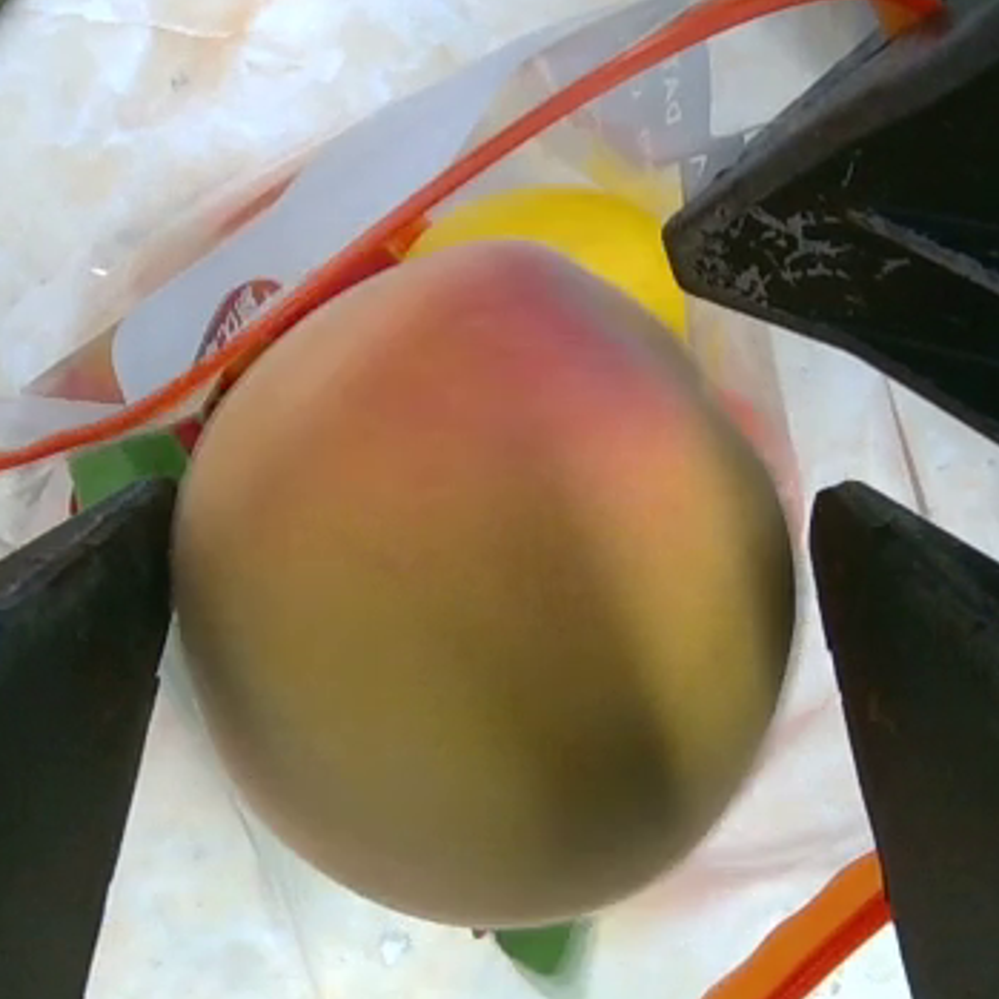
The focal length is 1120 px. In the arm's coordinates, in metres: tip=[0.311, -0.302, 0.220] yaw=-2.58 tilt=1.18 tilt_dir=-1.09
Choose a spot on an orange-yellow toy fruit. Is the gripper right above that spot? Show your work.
Orange-yellow toy fruit: pixel (488, 579)
Spot straight below the gripper: (499, 511)
Offset right in the image ~ -0.006 m
Offset up in the image ~ -0.012 m
Image right, in the arm's axes = (cos(yaw), sin(yaw)) = (cos(-2.58), sin(-2.58)) = (-0.846, -0.533)
Image up, in the arm's axes = (-sin(yaw), cos(yaw)) = (0.533, -0.846)
Move = offset right * image right + offset up * image up = -0.006 * (-0.846, -0.533) + (-0.012) * (0.533, -0.846) = (-0.001, 0.013) m
Target = tip + move = (0.311, -0.302) + (-0.001, 0.013) = (0.310, -0.289) m
Distance to move = sqrt((-0.001)**2 + 0.013**2) = 0.013 m
Lined up (within 0.02 m)? 0.013 < 0.02, so yes
